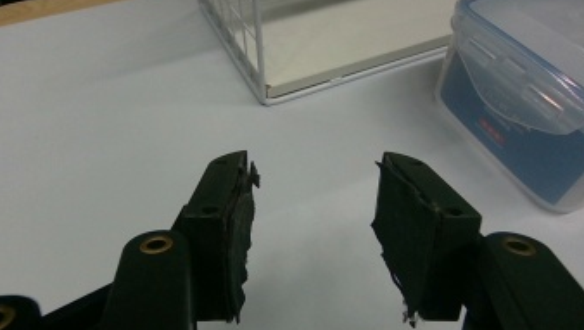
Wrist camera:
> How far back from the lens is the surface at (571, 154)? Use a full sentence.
From the viewpoint of this photo, the surface at (571, 154) is 17.4 cm away.
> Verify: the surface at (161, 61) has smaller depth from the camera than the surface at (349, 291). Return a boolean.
False
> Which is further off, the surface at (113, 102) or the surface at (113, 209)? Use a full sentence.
Of the two, the surface at (113, 102) and the surface at (113, 209), the farther is the surface at (113, 102).
